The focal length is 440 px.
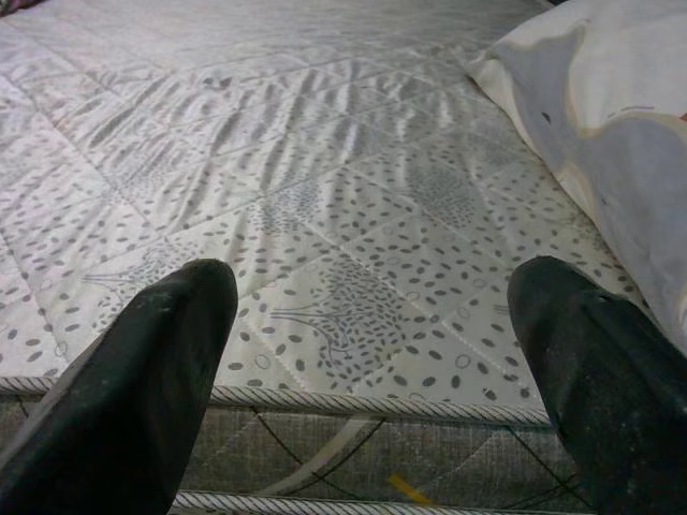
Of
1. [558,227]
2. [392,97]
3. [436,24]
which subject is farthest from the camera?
[436,24]

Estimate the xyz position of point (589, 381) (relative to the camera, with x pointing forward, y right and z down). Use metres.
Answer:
(0.070, 0.039, 0.020)

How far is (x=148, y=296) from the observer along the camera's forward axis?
0.246 ft

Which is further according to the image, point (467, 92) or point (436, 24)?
point (436, 24)

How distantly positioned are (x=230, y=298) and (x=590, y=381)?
75 mm

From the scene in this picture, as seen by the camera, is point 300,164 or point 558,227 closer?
point 558,227

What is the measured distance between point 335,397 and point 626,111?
302mm

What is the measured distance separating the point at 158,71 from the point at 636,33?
62.3 cm

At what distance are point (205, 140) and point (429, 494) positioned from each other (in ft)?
1.365

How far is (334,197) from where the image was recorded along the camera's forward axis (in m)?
0.408

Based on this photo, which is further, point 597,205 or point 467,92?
point 467,92

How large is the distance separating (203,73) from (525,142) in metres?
0.479

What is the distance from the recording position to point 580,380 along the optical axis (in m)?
0.072

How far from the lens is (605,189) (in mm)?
336

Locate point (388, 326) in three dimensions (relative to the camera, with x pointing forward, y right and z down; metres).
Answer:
(0.290, 0.028, 0.047)

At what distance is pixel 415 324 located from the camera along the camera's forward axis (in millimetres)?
293

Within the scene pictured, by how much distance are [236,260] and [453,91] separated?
45.4 centimetres

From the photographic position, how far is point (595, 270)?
1.133 ft

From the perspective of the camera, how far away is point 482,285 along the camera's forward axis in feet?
1.069

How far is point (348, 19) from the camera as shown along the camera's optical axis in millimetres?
953

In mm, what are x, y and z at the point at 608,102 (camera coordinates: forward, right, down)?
(350, 211, -124)

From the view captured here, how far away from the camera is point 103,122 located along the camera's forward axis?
52.6cm

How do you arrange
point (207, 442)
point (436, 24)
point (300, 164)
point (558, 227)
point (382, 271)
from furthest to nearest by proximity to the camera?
1. point (436, 24)
2. point (300, 164)
3. point (558, 227)
4. point (382, 271)
5. point (207, 442)
